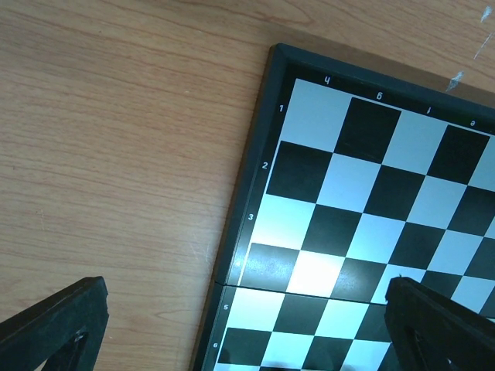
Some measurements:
[INFO] gripper tip distance to the board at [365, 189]: 116 mm
